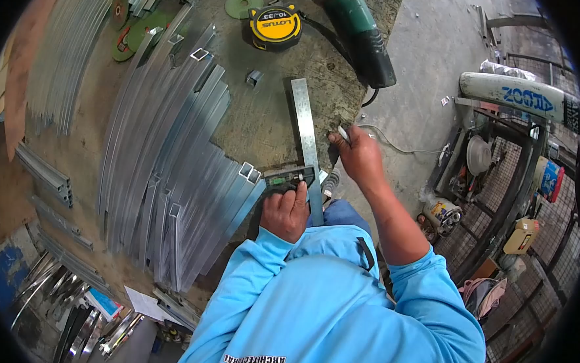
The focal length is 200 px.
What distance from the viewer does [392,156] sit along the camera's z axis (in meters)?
1.197

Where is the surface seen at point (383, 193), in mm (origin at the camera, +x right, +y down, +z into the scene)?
(162, 20, 323)

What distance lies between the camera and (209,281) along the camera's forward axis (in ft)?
1.676

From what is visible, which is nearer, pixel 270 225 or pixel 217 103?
pixel 217 103

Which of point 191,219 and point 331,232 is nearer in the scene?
point 191,219

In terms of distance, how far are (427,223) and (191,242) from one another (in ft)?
5.236

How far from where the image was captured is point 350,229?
1.821ft

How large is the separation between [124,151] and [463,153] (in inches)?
73.02

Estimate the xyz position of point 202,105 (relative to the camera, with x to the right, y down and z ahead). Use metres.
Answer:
(-0.154, -0.135, 0.318)

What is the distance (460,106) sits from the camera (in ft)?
3.640

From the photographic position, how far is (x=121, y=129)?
0.307 m

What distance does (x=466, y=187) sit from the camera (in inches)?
45.18

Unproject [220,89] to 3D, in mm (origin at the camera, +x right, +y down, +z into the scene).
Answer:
(-121, -160, 312)

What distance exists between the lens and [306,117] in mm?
341

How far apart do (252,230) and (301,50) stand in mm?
396

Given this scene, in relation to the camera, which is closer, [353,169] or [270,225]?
[353,169]

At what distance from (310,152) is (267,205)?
13.3 centimetres

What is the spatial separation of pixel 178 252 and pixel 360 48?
0.607 meters

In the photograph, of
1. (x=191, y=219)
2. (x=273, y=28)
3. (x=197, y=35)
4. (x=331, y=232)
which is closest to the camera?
(x=273, y=28)

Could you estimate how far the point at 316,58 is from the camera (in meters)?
0.321

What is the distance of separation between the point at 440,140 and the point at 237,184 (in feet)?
4.939

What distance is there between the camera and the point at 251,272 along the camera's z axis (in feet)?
1.148

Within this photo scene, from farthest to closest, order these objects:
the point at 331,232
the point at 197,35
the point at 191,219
the point at 331,232 → the point at 191,219 → the point at 197,35
